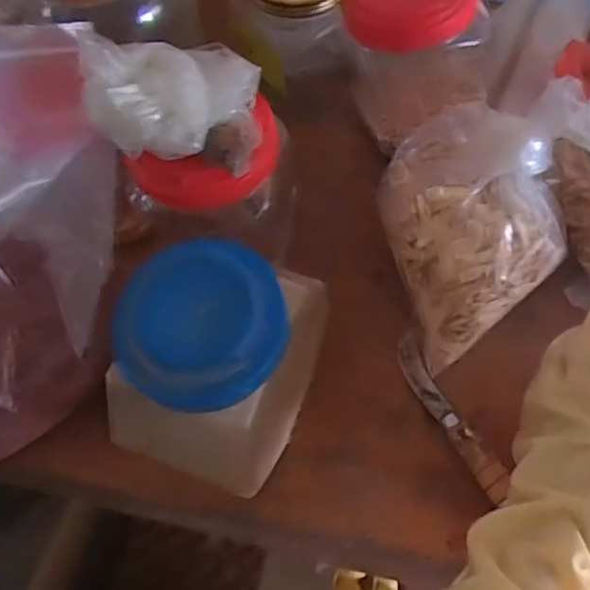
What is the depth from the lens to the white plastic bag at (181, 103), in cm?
38.8
